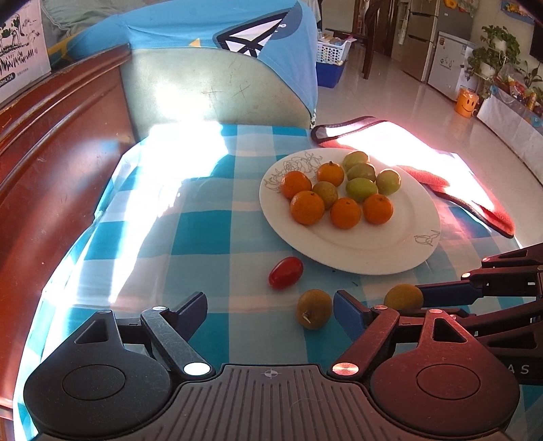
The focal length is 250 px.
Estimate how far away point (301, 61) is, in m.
0.315
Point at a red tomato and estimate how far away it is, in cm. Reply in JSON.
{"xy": [287, 271], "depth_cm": 19.7}
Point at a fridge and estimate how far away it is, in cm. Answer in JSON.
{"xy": [455, 55], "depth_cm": 155.5}
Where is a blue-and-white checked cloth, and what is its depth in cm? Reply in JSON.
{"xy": [180, 225], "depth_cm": 24.5}
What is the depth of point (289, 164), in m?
0.299
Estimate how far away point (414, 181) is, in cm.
28.4
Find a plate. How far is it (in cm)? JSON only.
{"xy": [393, 247], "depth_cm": 22.1}
